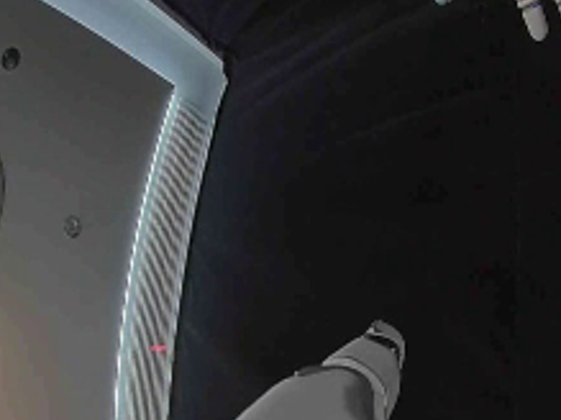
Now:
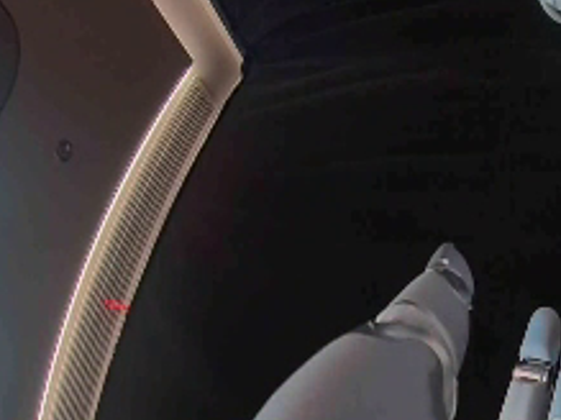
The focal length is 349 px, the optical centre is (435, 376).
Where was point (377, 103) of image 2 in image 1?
[373, 61]
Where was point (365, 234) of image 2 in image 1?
[393, 205]
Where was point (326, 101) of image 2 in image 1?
[319, 75]
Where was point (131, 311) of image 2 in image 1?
[177, 347]
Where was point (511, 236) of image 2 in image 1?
[546, 169]
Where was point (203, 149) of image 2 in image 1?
[207, 166]
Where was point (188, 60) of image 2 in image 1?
[168, 86]
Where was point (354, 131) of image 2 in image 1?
[357, 99]
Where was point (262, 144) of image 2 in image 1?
[265, 142]
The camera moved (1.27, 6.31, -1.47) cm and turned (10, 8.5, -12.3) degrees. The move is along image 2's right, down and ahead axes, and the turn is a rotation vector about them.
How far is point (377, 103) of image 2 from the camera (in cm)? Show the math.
In image 1: (373, 61)
Lens distortion: too large to triangulate
Depth by eye ≈ 85.6 cm
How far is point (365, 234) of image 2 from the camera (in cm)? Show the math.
In image 1: (393, 205)
Lens distortion: too large to triangulate
Depth by eye ≈ 74.9 cm
